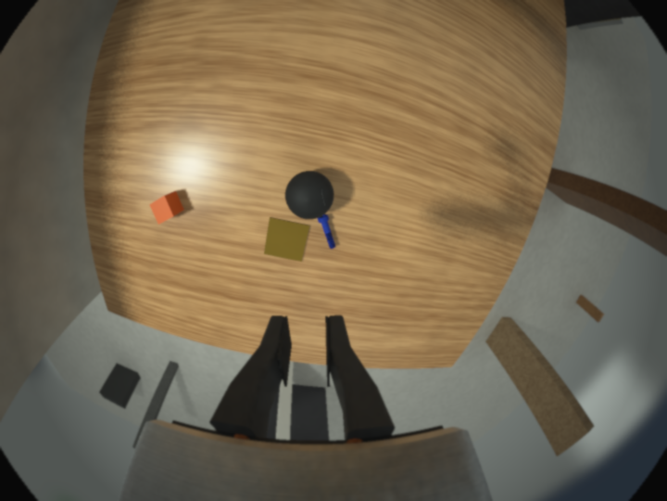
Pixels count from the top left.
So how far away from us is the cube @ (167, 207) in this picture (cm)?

27.7 cm.

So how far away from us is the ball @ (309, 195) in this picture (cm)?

26.2 cm.

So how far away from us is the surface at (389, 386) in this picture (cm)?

190.5 cm.

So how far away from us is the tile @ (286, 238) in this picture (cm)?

34.4 cm.

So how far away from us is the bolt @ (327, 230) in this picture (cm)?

33.2 cm.

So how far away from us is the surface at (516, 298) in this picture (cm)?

160.5 cm.

